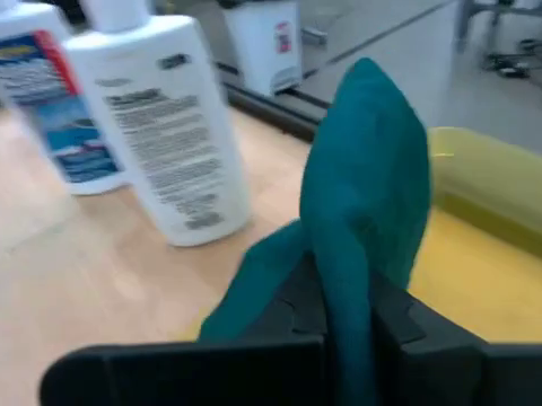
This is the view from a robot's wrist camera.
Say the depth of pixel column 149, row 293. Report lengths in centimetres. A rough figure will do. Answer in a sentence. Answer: Pixel column 149, row 293 has a depth from the camera of 26 centimetres.
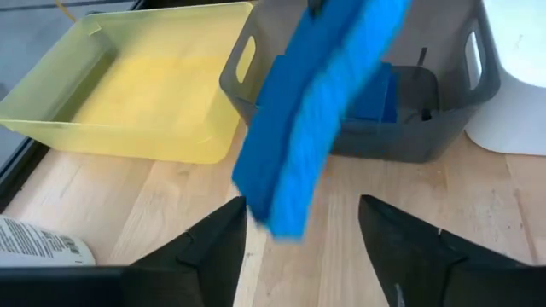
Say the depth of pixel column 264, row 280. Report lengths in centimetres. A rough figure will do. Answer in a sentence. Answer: Pixel column 264, row 280 has a depth from the camera of 21 centimetres.
